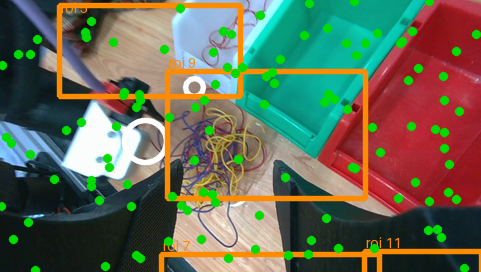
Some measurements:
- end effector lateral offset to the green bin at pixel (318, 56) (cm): right: 11
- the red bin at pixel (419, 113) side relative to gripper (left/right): right
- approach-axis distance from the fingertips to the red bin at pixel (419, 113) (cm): 11
